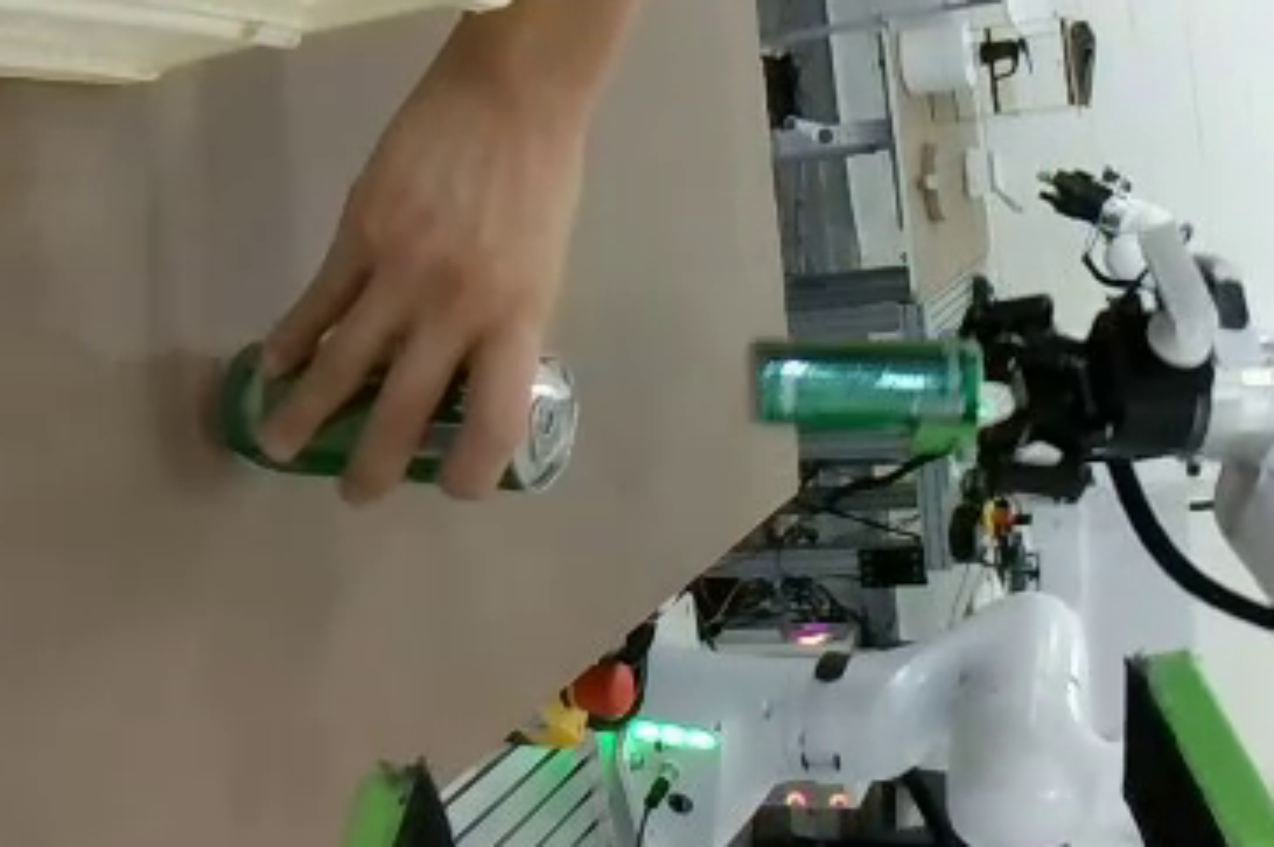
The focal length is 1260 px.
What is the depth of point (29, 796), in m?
0.364
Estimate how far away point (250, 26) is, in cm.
36.4
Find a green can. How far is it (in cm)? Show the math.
Position in the image: (918, 390)
Edges: (868, 344), (868, 432)
Apparent span = 432 - 344 = 88 px
Real span: about 5.1 cm
Distance = focal length * real span / apparent span = 1260 * 5.1 / 88 = 73.0 cm
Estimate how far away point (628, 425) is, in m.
0.857
